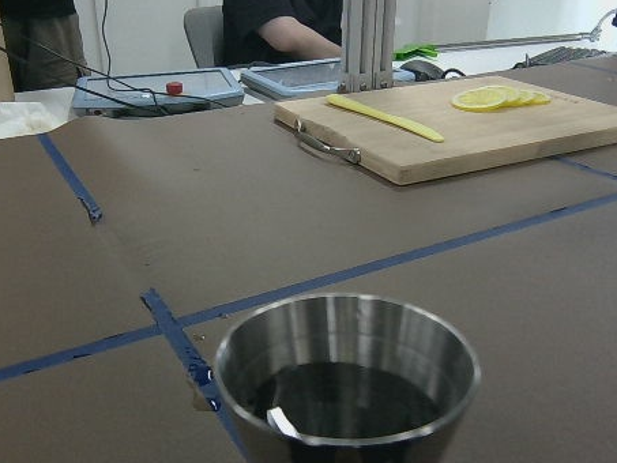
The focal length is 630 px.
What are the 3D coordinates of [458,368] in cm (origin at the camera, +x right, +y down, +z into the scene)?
(4.3, 4.0, 18.4)

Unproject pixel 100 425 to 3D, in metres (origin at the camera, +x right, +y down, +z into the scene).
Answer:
(-0.089, 0.083, 0.270)

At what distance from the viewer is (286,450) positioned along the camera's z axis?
15.4 cm

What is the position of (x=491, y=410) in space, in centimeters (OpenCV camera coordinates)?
(8.1, 7.9, 28.3)

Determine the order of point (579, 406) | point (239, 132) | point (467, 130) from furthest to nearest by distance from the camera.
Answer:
1. point (239, 132)
2. point (467, 130)
3. point (579, 406)

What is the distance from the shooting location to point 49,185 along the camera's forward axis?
1.713 ft

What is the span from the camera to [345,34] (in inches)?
30.36

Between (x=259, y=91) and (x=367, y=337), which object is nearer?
(x=367, y=337)

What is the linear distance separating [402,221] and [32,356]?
26.4 cm

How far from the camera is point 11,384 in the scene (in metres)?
0.293

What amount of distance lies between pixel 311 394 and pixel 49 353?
17.5cm

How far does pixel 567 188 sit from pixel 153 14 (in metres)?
2.318

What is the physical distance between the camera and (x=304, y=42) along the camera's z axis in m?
1.674

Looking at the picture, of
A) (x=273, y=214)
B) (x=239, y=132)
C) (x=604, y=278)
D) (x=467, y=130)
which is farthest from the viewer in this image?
(x=239, y=132)

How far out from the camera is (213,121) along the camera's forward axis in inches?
27.49

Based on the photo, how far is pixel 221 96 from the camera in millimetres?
1109

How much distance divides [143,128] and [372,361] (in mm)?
529

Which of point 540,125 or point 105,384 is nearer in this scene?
point 105,384

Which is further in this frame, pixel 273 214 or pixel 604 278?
pixel 273 214

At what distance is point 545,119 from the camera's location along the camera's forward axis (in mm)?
649

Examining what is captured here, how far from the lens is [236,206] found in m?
0.486

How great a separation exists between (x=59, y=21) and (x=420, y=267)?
1379 millimetres

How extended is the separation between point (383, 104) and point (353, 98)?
0.131 ft
